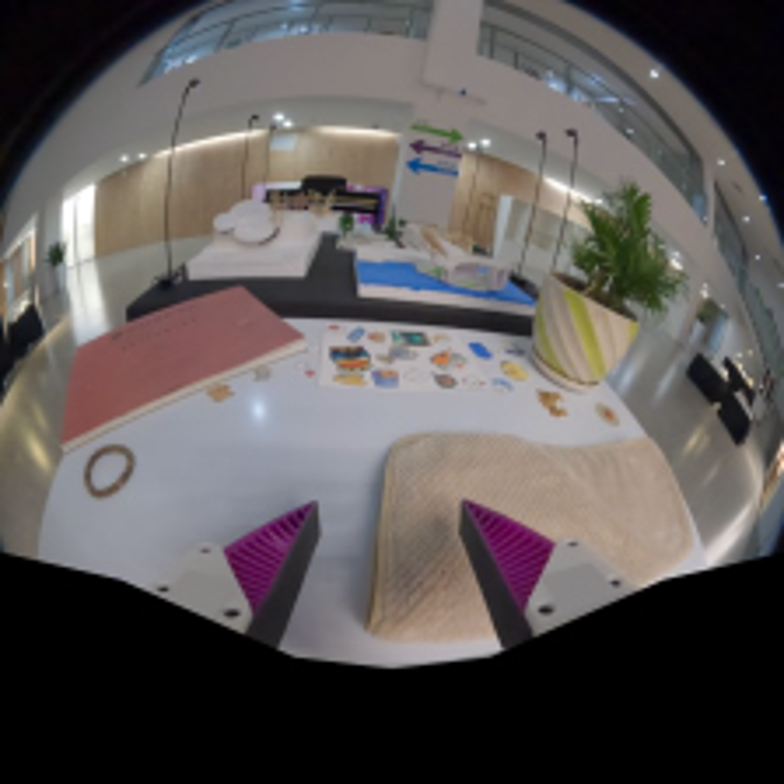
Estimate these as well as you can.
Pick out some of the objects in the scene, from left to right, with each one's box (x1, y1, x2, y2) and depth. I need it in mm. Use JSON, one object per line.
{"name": "black microphone stand", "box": [158, 80, 200, 287], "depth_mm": 580}
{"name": "sticker sheet", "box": [318, 326, 532, 392], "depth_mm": 408}
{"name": "beige cloth", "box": [368, 434, 693, 644], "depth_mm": 230}
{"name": "striped plant pot", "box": [532, 273, 640, 392], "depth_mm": 367}
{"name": "green potted plant", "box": [532, 182, 686, 392], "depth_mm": 347}
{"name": "small brown sticker", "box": [536, 392, 567, 416], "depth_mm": 398}
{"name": "small brown sticker", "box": [595, 402, 620, 427], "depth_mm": 403}

